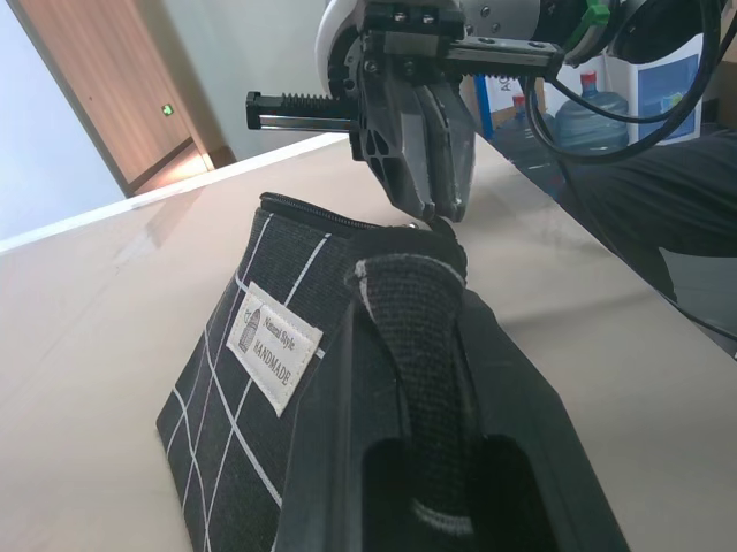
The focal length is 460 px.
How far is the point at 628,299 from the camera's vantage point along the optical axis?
211mm

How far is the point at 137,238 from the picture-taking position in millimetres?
581

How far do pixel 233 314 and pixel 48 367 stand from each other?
0.904 ft

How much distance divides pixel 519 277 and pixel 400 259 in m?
0.20

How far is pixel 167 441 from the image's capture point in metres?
0.22

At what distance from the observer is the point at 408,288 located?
0.234ft

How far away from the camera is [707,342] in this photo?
17.6 centimetres

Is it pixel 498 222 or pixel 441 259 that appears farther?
pixel 498 222

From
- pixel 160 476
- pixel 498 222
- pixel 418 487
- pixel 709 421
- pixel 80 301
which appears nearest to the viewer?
pixel 418 487

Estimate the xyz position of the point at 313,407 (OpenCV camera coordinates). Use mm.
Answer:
(-8, 18, 65)

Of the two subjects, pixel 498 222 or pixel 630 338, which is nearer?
pixel 630 338

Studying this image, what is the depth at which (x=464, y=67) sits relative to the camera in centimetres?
16.8

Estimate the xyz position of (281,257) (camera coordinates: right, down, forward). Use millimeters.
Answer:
(-28, -7, 143)

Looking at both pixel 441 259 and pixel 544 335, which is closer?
pixel 441 259

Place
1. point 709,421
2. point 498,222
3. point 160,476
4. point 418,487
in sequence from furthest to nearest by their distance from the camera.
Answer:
point 498,222 > point 160,476 > point 709,421 > point 418,487

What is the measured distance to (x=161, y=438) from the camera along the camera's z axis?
0.23 meters

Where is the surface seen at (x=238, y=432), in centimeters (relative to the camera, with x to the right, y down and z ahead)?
(-4.3, 5.1, 15.0)

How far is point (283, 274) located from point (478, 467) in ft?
0.30

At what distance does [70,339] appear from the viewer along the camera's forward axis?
1.246 ft

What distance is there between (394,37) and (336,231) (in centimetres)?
7.6

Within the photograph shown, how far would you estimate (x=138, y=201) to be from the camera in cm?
76.6

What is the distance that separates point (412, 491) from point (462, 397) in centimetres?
1.4

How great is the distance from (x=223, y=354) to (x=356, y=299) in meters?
0.11
